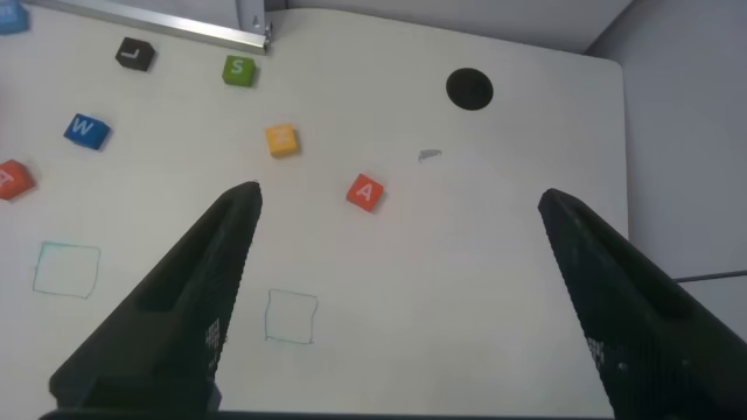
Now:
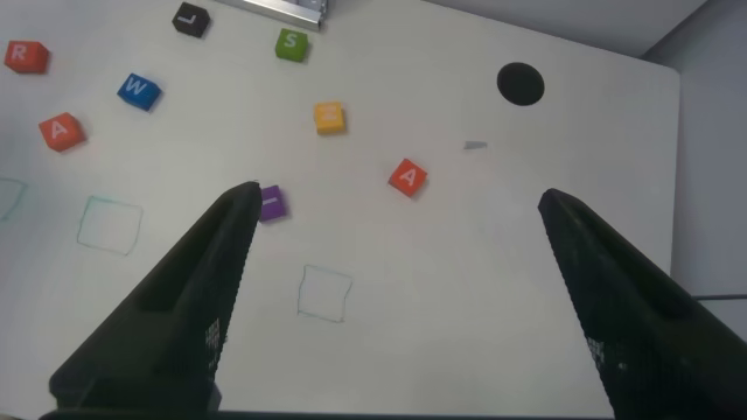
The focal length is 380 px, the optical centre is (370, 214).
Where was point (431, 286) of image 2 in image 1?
[397, 298]
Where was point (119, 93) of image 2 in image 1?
[66, 135]
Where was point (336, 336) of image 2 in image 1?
[306, 358]
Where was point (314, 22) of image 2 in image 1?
[260, 46]
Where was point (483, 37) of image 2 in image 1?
[429, 47]
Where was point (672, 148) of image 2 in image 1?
[621, 139]
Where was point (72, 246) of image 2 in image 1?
[29, 295]
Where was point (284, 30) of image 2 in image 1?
[230, 57]
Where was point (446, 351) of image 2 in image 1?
[417, 361]
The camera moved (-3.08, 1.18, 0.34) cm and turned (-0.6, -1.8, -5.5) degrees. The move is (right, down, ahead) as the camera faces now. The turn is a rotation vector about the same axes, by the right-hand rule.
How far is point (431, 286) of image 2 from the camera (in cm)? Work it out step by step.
In image 1: (397, 298)
Lens distortion: small
With the camera's turn undone = (397, 298) rotated by (0.6, 1.8, 5.5) degrees = (401, 297)
Parallax in x = 401 - 431 = -30 px
Pixels from centre = 401 - 370 = 31 px
Depth = (focal length * move right - pixels from centre * move ahead) / parallax = (380 * (-3.08) - 31 * 0.34) / (-30) = (-1170.4 - 10.54) / (-30) = -1180.94 / (-30) = 39.4 cm
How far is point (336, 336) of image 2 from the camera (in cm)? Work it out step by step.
In image 1: (306, 358)
Lens distortion: small
With the camera's turn undone = (306, 358) rotated by (0.6, 1.8, 5.5) degrees = (305, 347)
Parallax in x = 305 - 336 = -31 px
Pixels from centre = 305 - 370 = -65 px
Depth = (focal length * move right - pixels from centre * move ahead) / parallax = (380 * (-3.08) - (-65) * 0.34) / (-31) = (-1170.4 - (-22.1)) / (-31) = -1148.3 / (-31) = 37.0 cm
